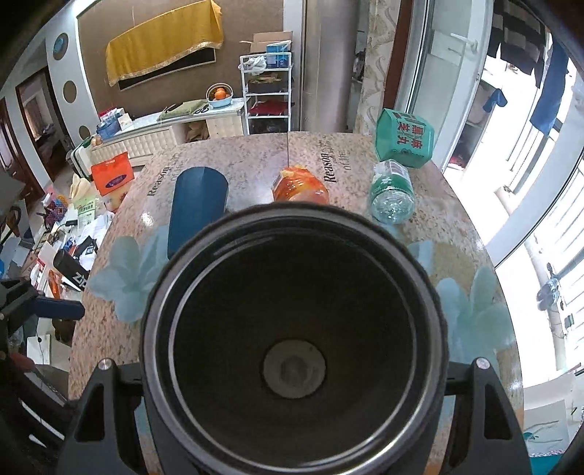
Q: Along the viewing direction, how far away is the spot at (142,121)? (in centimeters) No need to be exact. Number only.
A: 142
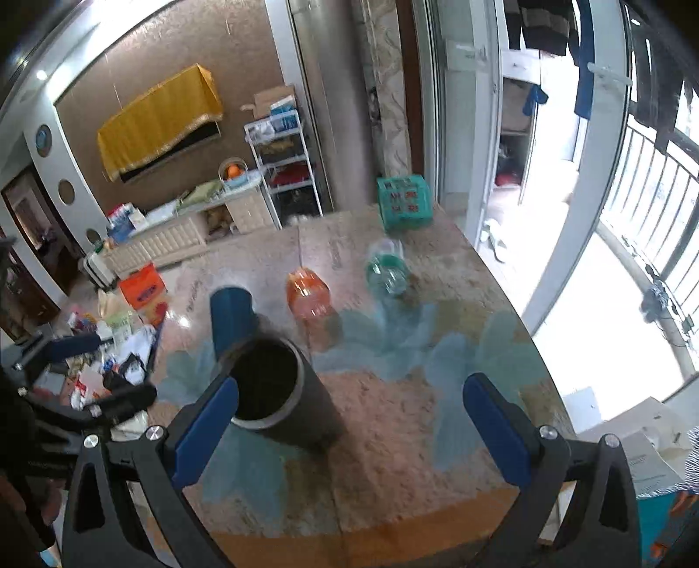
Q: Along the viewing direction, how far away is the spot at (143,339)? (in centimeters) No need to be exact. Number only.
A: 78
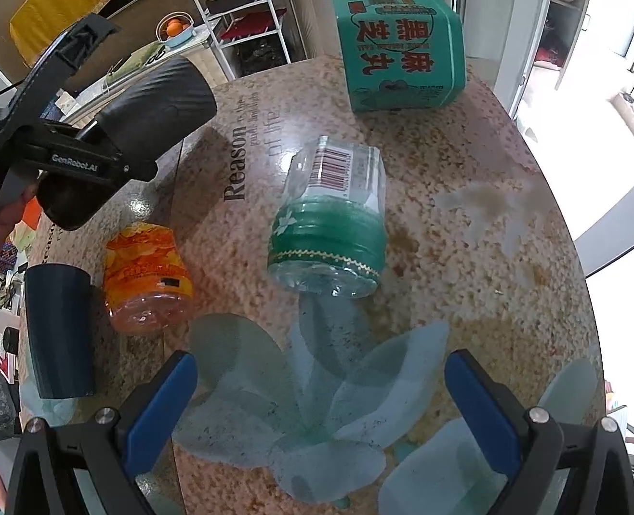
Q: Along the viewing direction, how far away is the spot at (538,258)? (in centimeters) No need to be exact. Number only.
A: 17
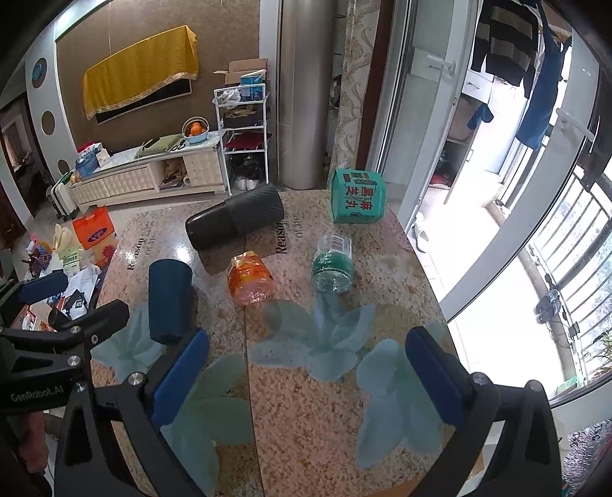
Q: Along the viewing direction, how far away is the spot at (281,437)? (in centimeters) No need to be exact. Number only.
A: 24
